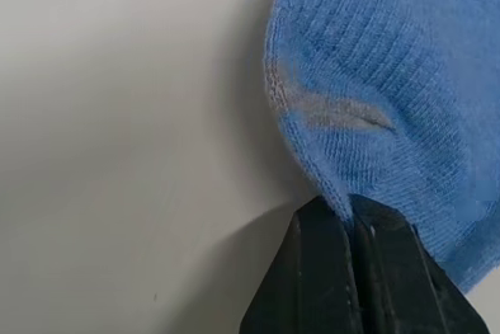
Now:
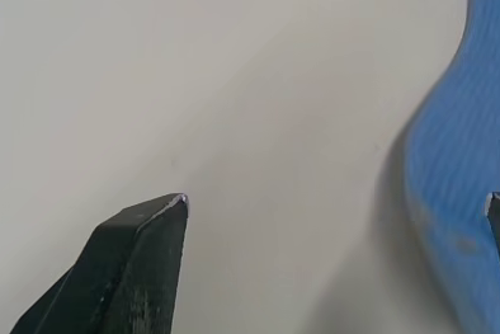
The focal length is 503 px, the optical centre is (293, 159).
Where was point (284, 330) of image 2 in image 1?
[198, 30]
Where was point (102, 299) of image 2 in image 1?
on the gripper
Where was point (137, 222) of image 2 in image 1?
on the gripper
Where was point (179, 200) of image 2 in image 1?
on the gripper
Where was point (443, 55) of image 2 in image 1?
out of view
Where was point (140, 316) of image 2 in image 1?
on the gripper
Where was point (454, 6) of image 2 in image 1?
out of view
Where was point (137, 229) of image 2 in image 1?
on the gripper
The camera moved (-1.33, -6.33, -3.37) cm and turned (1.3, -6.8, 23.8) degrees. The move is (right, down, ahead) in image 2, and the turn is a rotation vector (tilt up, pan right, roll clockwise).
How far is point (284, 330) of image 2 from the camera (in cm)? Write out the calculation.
Same point in image 1: (198, 30)
Lens distortion: small
Corrected for the turn = (198, 30) rotated by (-1.3, 6.8, -23.8) degrees = (217, 80)
Parallax in y = 80 - 330 = -250 px
Pixels from centre = 80 - 159 = -79 px
Depth = (focal length · move down - pixels from centre · move ahead) / parallax = (503 · (-6.33) - (-79) · (-3.37)) / (-250) = (-3183.99 - 266.23) / (-250) = -3450.22 / (-250) = 13.8 cm
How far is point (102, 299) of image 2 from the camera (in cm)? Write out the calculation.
Same point in image 1: it moves with the camera, so can't triangulate
Depth by eye ≈ 6.2 cm
